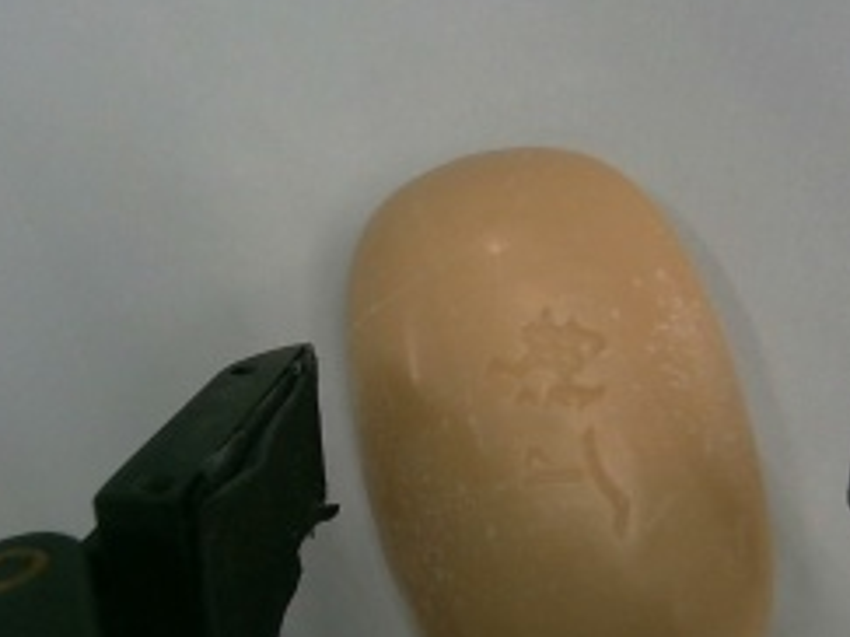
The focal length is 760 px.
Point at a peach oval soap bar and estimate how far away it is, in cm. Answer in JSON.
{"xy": [564, 439], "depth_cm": 10.7}
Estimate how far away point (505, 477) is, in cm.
10.6
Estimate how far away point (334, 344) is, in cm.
13.3
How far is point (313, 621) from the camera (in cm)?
12.4
